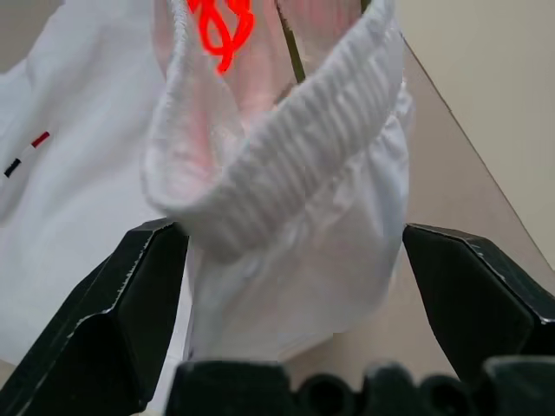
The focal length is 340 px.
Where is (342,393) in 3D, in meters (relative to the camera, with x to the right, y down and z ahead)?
(0.012, 0.032, 0.058)

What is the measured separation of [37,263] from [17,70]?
0.15 m

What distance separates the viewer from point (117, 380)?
6.2 cm

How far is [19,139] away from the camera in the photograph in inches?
8.87

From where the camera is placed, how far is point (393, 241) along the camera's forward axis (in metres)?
0.09

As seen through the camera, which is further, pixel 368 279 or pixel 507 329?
pixel 368 279

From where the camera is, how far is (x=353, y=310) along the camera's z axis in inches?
4.01

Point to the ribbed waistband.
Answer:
[286,155]

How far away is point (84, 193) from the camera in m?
0.22

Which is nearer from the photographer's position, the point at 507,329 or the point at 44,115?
the point at 507,329

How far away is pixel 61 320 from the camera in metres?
0.06

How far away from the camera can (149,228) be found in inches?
2.95

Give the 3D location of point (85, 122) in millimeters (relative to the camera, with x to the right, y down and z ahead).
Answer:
(-134, -61, 242)

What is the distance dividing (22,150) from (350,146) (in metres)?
0.24

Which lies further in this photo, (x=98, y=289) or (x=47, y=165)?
(x=47, y=165)

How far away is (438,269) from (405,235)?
1.3 cm

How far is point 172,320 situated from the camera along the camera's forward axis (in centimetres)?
7.7
